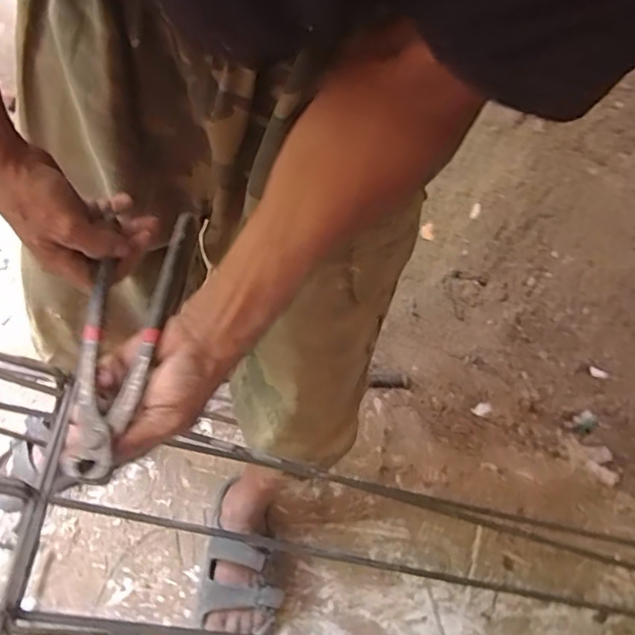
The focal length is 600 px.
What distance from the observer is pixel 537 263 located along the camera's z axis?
127.6 centimetres

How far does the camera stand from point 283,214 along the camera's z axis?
0.406 meters

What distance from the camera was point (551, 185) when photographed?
4.157 ft

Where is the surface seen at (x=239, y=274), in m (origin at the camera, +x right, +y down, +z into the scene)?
(-0.061, -0.030, 0.423)

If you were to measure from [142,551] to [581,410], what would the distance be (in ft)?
2.648

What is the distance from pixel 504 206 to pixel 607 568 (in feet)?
2.187

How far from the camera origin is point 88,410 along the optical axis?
389 mm

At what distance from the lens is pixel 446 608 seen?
3.021 ft

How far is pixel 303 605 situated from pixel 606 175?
3.176ft

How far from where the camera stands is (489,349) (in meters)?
1.242

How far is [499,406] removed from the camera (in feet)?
3.926

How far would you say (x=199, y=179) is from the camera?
0.544m

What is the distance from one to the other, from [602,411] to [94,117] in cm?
102.3

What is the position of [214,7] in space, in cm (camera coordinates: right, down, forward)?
(-5.5, -15.6, 29.9)

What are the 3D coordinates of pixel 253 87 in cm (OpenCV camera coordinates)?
(-5.5, -17.5, 45.8)

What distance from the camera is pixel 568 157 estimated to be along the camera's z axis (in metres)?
1.269

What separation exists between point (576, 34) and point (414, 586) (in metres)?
0.836
